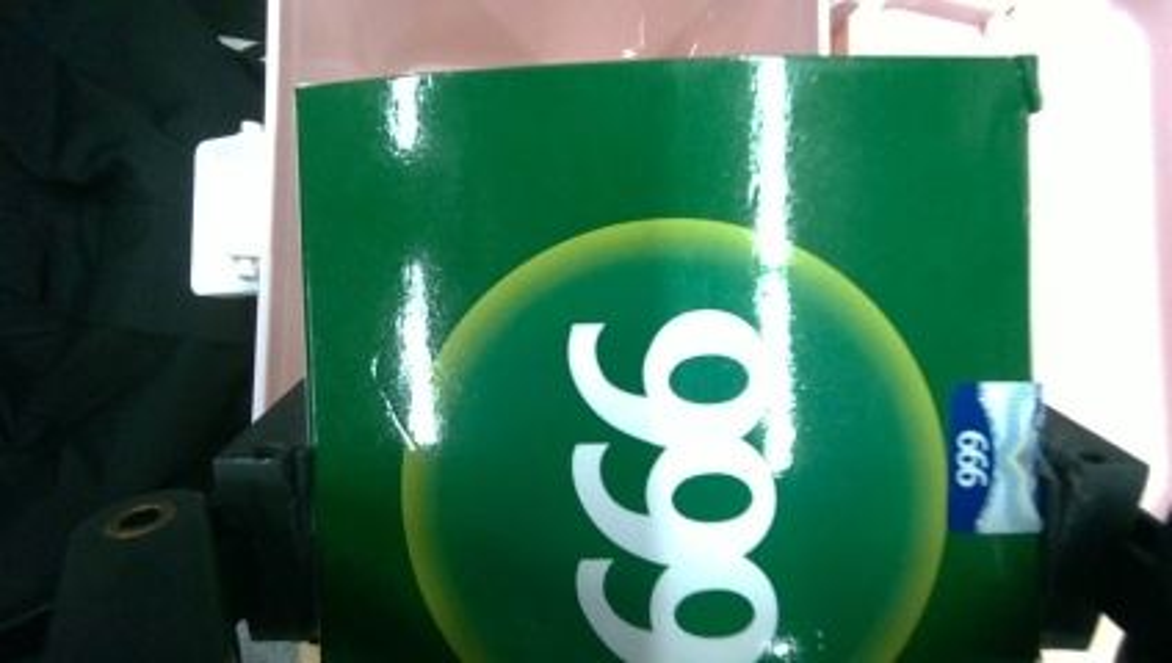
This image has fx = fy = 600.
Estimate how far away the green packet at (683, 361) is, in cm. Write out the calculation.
Actual size ~ 7.8 cm
Edge pixels: (310, 366), (1029, 357)
Apparent size = sqrt((1029 - 310)**2 + (366 - 357)**2) = 719 px
Depth = focal length * actual size / apparent size = 600 * 7.8 / 719 = 6.5 cm
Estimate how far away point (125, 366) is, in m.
0.266
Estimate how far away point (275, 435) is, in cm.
7.2
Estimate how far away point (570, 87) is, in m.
0.062
